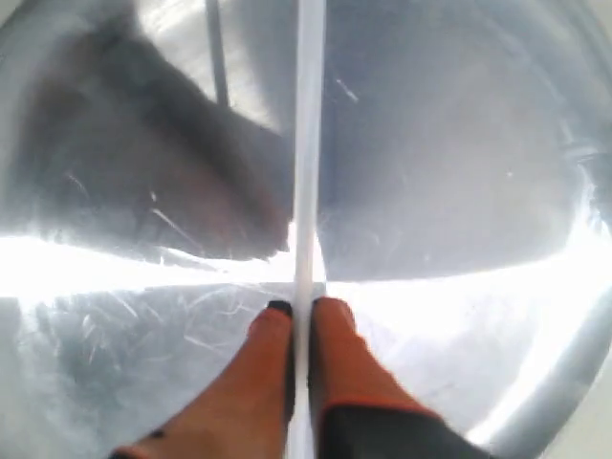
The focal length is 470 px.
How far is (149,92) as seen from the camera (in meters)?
0.16

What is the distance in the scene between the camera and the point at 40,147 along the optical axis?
0.15 m

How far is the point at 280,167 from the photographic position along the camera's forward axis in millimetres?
172

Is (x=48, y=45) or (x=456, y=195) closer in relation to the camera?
(x=48, y=45)

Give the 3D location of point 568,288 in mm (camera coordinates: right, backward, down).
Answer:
(114, -205, 34)

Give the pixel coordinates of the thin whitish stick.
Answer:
(308, 143)

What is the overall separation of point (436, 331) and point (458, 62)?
109 millimetres

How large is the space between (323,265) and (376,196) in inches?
1.33

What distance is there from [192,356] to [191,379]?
0.01 meters

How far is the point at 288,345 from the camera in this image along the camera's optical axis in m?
0.09

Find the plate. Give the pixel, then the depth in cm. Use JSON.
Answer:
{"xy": [459, 143], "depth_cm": 18.2}

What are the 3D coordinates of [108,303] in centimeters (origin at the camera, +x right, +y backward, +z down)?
(-7.1, -17.2, 3.4)

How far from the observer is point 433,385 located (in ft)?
0.68

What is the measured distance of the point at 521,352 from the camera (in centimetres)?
21.1

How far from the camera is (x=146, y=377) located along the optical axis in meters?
0.18

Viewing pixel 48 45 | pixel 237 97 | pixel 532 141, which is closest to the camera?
pixel 48 45

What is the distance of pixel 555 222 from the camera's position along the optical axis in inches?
7.77

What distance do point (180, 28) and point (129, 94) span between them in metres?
0.03

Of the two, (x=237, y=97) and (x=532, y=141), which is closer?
(x=237, y=97)
